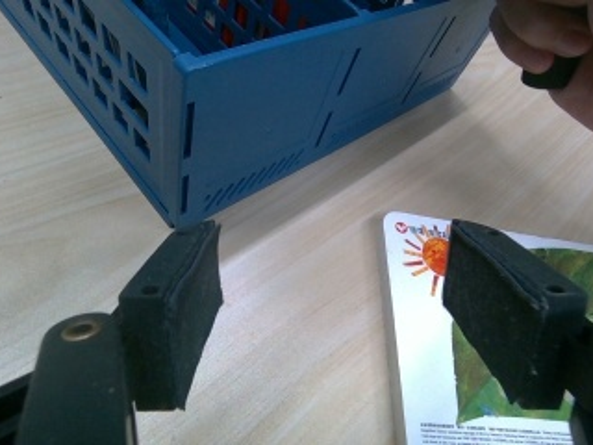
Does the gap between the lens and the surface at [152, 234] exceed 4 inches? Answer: yes
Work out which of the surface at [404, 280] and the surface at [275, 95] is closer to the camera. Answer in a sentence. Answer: For the surface at [404, 280] versus the surface at [275, 95], closer to the camera is the surface at [275, 95].
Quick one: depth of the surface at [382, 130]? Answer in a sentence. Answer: As far as I can tell, the surface at [382, 130] is 10.6 inches from the camera.
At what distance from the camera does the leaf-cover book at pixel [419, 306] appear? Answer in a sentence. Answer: From where the picture was taken, the leaf-cover book at pixel [419, 306] is about 7.4 inches away.
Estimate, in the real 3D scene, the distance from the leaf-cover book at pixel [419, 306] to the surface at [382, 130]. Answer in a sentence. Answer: The distance of the leaf-cover book at pixel [419, 306] from the surface at [382, 130] is about 5.1 inches.
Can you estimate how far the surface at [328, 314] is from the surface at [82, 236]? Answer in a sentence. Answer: The Euclidean distance from the surface at [82, 236] to the surface at [328, 314] measures 4.5 inches.
